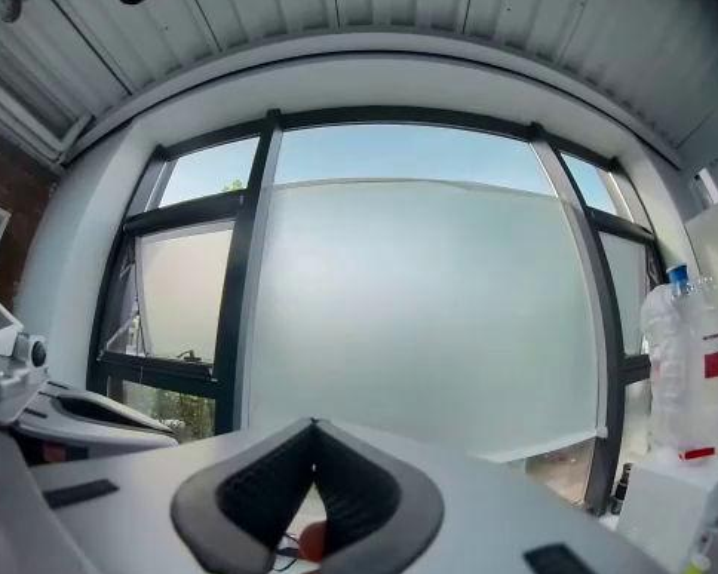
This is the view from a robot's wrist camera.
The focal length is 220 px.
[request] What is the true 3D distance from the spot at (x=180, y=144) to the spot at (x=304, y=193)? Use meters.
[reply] roughly 1.152 m
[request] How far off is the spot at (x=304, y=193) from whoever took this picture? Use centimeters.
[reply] The camera is 103.5 cm from the spot at (x=304, y=193).
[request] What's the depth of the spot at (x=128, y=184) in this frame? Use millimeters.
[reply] It's roughly 905 mm from the lens.
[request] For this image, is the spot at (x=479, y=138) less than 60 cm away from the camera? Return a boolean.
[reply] false
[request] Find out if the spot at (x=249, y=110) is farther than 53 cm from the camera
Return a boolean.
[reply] true
